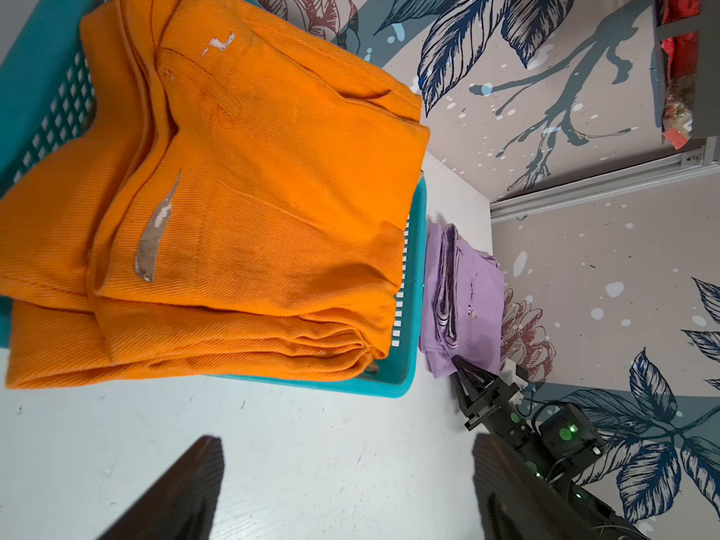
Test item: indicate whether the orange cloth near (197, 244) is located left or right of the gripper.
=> left
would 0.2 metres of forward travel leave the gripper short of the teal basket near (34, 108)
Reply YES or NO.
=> NO
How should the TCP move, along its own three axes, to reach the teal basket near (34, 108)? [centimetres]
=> left: 15.4; up: 8.1; forward: 11.0
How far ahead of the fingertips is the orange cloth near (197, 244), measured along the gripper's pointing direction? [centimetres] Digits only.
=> 11.6
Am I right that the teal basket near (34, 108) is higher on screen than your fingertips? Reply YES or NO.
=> YES
